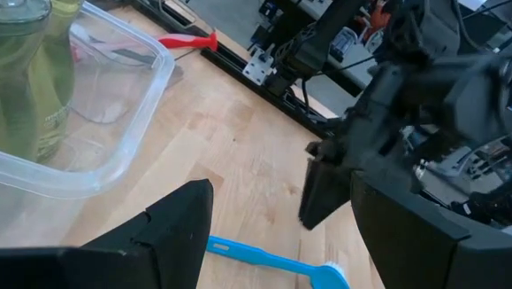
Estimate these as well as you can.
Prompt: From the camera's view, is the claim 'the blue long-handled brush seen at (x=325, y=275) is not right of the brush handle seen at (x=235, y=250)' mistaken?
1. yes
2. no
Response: 1.

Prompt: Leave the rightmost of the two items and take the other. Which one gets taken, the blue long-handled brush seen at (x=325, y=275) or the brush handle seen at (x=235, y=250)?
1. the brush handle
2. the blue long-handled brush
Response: 1.

